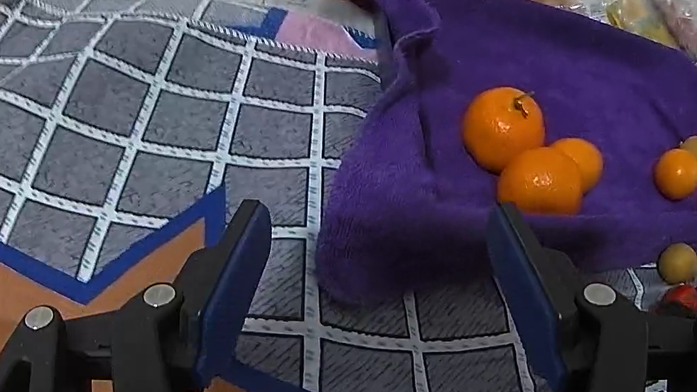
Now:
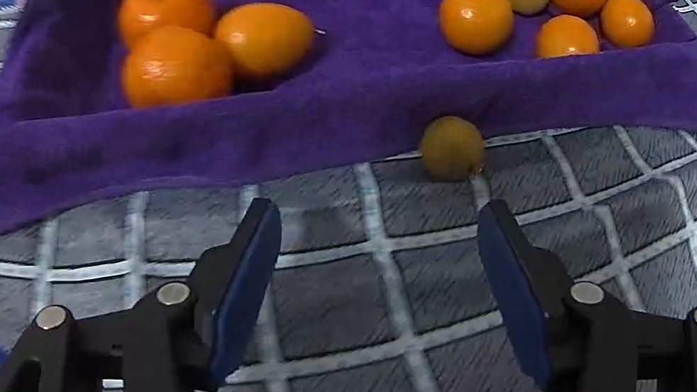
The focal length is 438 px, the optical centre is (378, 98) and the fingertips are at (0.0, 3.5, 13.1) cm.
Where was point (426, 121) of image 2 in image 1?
[666, 244]
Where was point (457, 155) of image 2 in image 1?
[689, 269]
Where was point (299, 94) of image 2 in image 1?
[622, 219]
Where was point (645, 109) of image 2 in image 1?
out of view
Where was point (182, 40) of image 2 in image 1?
[558, 161]
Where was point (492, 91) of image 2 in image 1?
out of view
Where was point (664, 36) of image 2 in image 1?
out of view
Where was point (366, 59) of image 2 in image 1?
[613, 191]
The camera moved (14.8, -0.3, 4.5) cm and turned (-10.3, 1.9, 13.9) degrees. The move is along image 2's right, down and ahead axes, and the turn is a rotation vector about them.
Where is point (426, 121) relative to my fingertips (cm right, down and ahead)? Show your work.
Match in image 1: (666, 244)
Lens distortion: too large to triangulate
Depth ≈ 15.9 cm
Right of the camera = (x - centre x) × depth / focal length = (426 - 378) × 15.9 / 438 = 1.7 cm
Down from the camera = (y - centre y) × depth / focal length = (121 - 98) × 15.9 / 438 = 0.8 cm
Offset = (right, down, depth) - fingertips = (1.7, 0.8, 15.9) - (0.0, 3.5, 13.1) = (1.7, -2.7, 2.8) cm
Between the fingers? no
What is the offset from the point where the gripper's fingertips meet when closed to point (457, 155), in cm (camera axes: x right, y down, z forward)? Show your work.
Match in image 1: (689, 269)
Lens distortion: too large to triangulate
Depth ≈ 15.1 cm
Right of the camera = (x - centre x) × depth / focal length = (457 - 378) × 15.1 / 438 = 2.7 cm
Down from the camera = (y - centre y) × depth / focal length = (155 - 98) × 15.1 / 438 = 2.0 cm
Offset = (right, down, depth) - fingertips = (2.7, 2.0, 15.1) - (0.0, 3.5, 13.1) = (2.7, -1.5, 2.0) cm
Between the fingers? no
